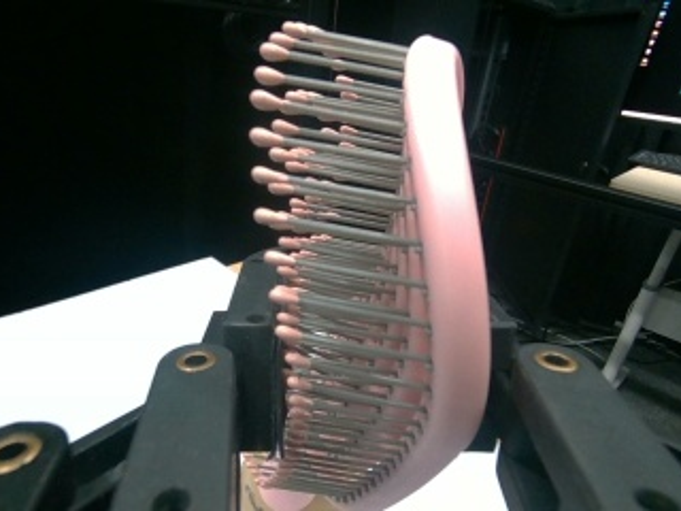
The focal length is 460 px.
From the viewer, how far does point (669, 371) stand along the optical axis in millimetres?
1740

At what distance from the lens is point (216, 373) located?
6.8 centimetres

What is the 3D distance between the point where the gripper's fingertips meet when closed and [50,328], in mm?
465

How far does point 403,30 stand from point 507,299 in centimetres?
106.4

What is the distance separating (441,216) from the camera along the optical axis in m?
0.064

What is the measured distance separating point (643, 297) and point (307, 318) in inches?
64.35

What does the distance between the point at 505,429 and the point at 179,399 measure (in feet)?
0.176

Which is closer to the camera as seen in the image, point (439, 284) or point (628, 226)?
point (439, 284)

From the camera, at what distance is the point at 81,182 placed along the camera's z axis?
97.2cm

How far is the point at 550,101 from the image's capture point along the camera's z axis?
1633 millimetres

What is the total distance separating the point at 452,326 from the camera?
0.063 meters

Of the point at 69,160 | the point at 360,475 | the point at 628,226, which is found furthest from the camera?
the point at 628,226

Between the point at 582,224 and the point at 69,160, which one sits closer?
the point at 69,160

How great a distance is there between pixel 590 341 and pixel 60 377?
5.945ft

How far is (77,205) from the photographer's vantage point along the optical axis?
980mm

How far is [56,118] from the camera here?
89.0 centimetres

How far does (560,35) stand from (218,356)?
1868 mm

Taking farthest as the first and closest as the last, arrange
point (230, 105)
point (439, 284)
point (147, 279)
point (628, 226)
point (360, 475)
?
point (628, 226) → point (230, 105) → point (147, 279) → point (360, 475) → point (439, 284)

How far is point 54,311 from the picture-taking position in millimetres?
482

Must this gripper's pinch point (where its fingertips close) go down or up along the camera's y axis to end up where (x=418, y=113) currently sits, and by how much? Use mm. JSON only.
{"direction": "up", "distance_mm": 27}

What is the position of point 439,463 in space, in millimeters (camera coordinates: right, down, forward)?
(16, 33, 75)

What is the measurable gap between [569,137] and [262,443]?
1667 mm

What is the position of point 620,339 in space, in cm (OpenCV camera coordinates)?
(87.6, 26.4, 151.1)

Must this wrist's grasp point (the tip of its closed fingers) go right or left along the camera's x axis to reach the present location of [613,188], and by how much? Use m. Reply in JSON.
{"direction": "right", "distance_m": 0.534}

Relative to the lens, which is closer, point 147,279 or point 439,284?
point 439,284

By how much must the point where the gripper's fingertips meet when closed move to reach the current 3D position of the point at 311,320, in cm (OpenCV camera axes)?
(-0.6, 0.5, -3.3)

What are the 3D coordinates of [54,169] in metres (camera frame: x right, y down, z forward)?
(-0.595, -0.179, 0.917)
